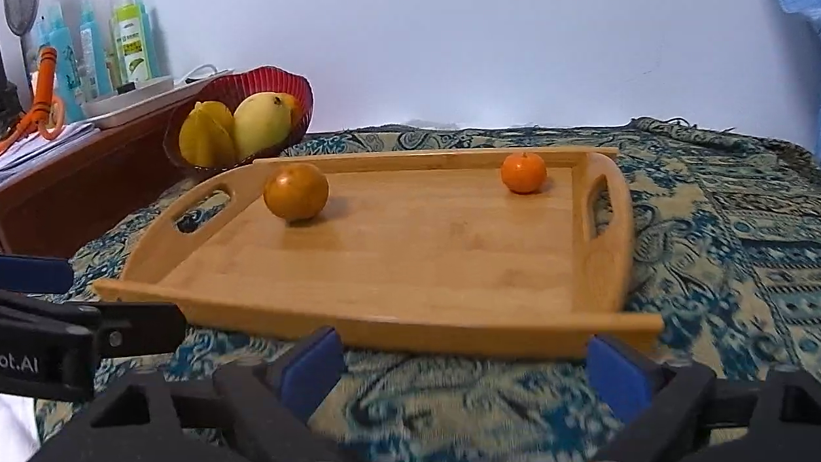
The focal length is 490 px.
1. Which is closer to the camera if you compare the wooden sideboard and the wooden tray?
wooden tray
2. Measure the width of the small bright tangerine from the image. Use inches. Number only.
1.5
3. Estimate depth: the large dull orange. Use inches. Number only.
14.3
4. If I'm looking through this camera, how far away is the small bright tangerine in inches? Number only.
15.2
